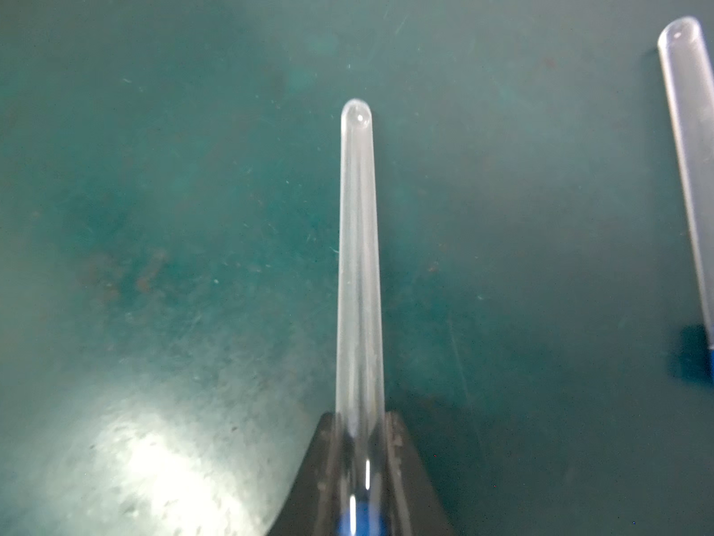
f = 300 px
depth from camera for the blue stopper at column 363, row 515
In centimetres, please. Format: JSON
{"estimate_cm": 8}
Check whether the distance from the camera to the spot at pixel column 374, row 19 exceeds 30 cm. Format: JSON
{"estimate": false}
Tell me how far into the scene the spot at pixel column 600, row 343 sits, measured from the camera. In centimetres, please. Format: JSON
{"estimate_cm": 11}
